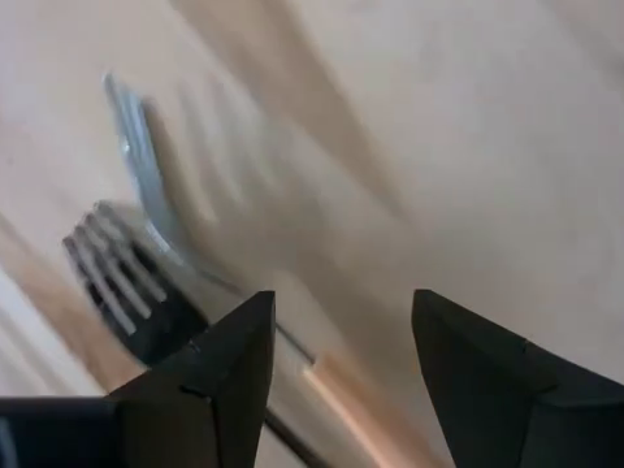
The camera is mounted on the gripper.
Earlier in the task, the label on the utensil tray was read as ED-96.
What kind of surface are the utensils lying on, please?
A pale, wood-like surface
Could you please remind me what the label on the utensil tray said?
The label on the utensil tray said ED-96.
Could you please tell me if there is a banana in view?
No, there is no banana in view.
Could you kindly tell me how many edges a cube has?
A cube has twelve edges.
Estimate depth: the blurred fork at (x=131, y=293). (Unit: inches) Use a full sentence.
The blurred fork at (x=131, y=293) appears at a camera distance of 5.1 in.
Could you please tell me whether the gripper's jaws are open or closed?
The gripper's jaws are open.
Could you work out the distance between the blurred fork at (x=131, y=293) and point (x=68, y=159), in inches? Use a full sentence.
The actual distance between the blurred fork at (x=131, y=293) and point (x=68, y=159) is close to 1.9 in.
